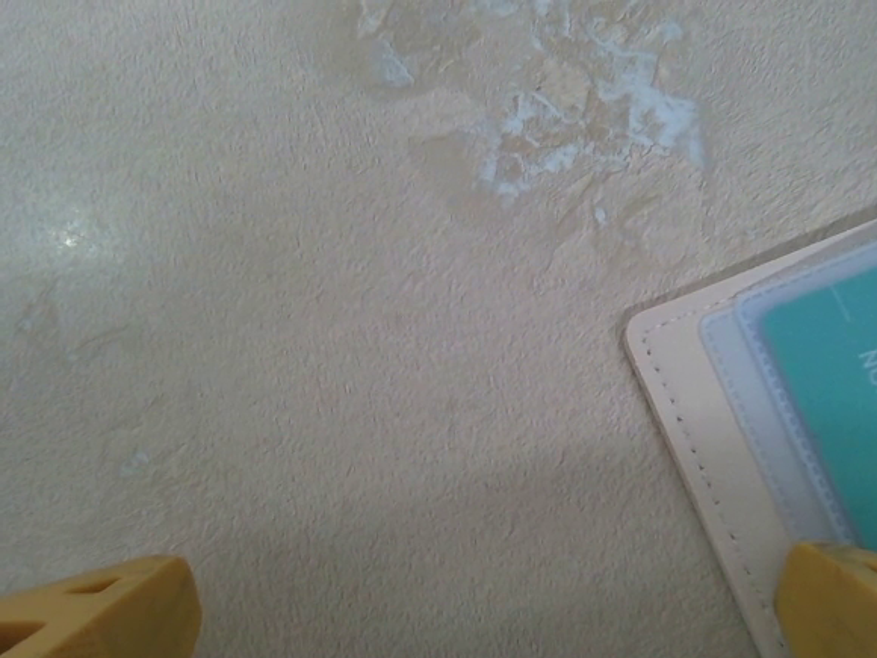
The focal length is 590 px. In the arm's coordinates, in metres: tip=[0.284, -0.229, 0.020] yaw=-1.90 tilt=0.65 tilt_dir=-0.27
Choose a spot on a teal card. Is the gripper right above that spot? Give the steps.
Teal card: pixel (868, 348)
Going straight down, the gripper lands at: (484, 568)
Gap right in the picture ≈ 0.064 m
Gap up in the picture ≈ 0.037 m
Picture right, in the arm's axes = (cos(yaw), sin(yaw)) = (cos(-1.90), sin(-1.90)) = (-0.323, -0.946)
Picture up, in the arm's axes = (-sin(yaw), cos(yaw)) = (0.946, -0.323)
Move = gap right * picture right + gap up * picture up = 0.064 * (-0.323, -0.946) + 0.037 * (0.946, -0.323) = (0.014, -0.072) m
New position = tip + move = (0.284, -0.229) + (0.014, -0.072) = (0.298, -0.301) m
Distance to move = sqrt(0.014^2 + (-0.072)^2) = 0.073 m
Lined up (within 0.02 m)? 0.073 >= 0.02, so no
